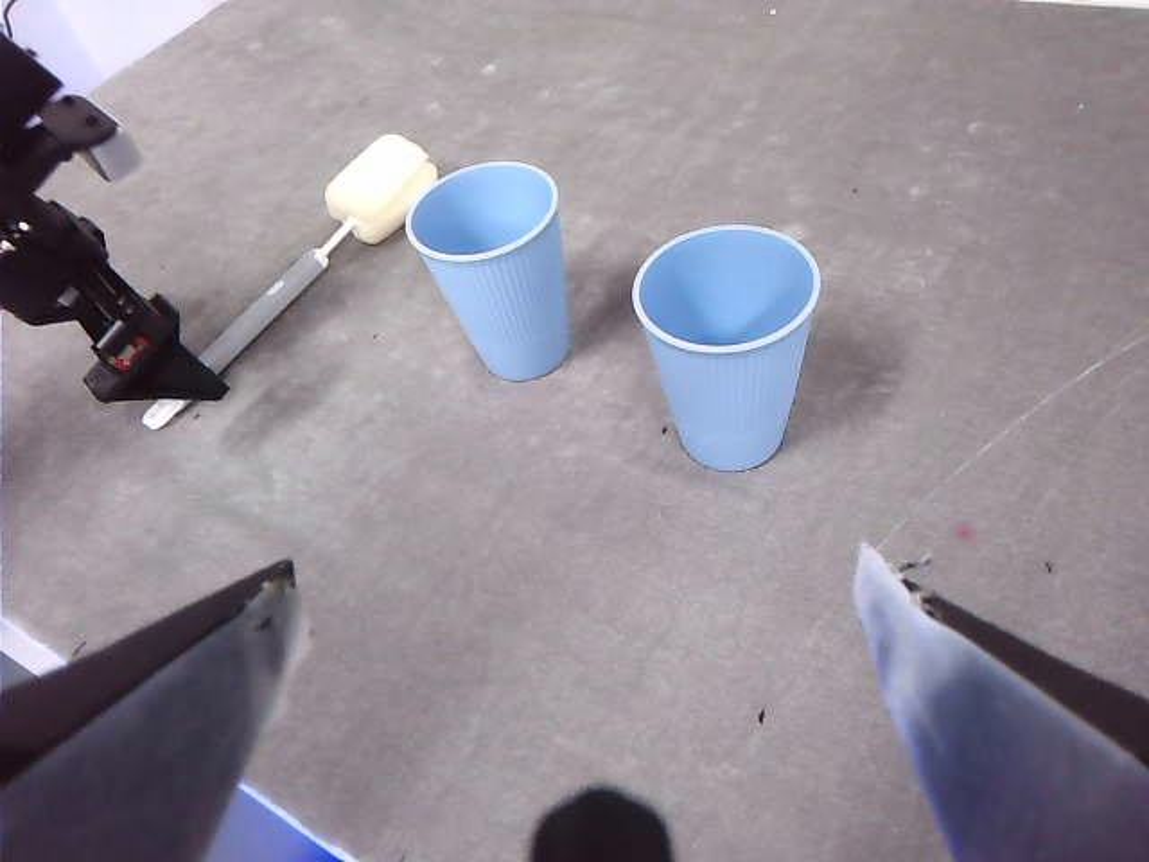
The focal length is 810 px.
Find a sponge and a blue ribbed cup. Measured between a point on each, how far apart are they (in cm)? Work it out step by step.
Sponge: at (372, 193), depth ~ 57.2 cm
Blue ribbed cup: at (727, 295), depth ~ 40.7 cm
Gap across the image ~ 24.4 cm
Depth gap = 57.2 - 40.7 = 16.5 cm
Straight-line distance = sqrt(gap across the image**2 + depth gap**2) = sqrt(24.4**2 + 16.5**2) = 29.5 cm
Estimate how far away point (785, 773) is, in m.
0.089
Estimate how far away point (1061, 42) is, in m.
0.607
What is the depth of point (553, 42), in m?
0.745
